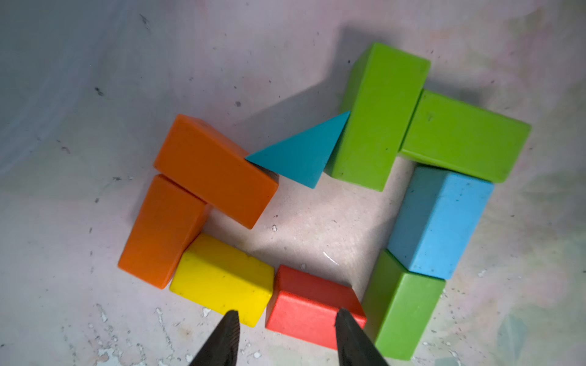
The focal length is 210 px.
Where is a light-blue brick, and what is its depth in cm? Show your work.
Location: (440, 221)
Opposite edges: (419, 273), (456, 173)
Apparent size = √((456 - 419)² + (273 - 173)²) = 107 px
Physical size ≈ 5.8 cm
Distance from the camera = focal length × physical size / apparent size = 210 × 5.8 / 107 = 11.4 cm
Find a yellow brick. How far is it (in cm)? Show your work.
Location: (222, 278)
Opposite edges: (180, 258), (268, 302)
Apparent size = √((268 - 180)² + (302 - 258)²) = 98 px
Physical size ≈ 5.8 cm
Distance from the camera = focal length × physical size / apparent size = 210 × 5.8 / 98 = 12.4 cm
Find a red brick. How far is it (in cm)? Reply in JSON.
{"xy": [310, 304], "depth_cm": 12.9}
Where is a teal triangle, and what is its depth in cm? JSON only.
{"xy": [301, 154], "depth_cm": 10.4}
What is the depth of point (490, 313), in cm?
16.5
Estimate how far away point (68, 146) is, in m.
0.13
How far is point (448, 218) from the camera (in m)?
0.11
